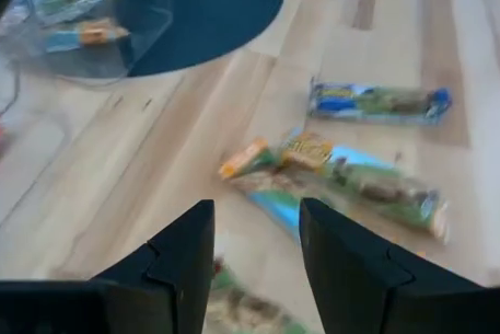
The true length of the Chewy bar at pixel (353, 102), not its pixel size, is 11.7 centimeters.
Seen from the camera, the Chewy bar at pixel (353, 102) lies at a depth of 29.9 centimeters.
